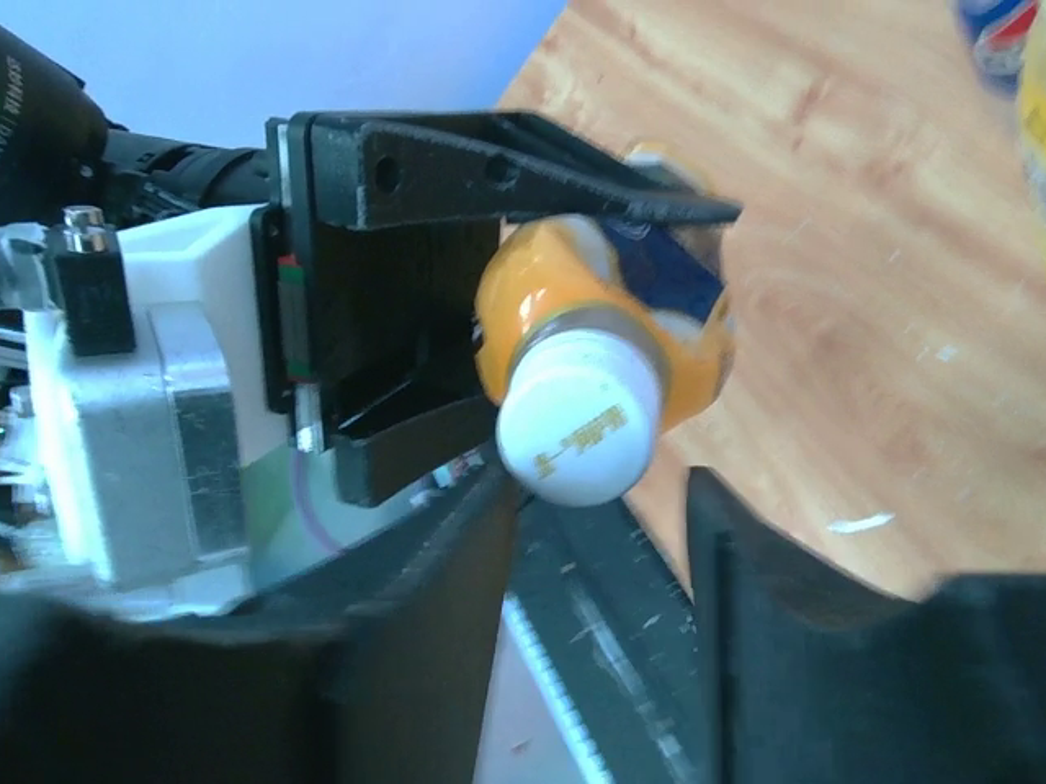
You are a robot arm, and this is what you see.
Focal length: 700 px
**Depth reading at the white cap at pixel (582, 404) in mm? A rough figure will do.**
roughly 126mm

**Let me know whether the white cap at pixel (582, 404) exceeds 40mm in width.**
no

